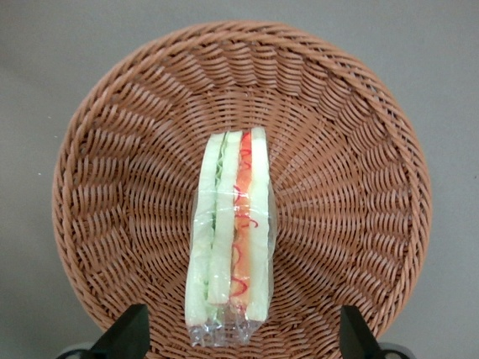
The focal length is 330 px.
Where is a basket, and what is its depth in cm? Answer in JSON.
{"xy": [353, 167], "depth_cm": 28.7}
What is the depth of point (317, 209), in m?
0.290
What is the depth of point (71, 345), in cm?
33.1
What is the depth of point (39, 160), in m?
0.298
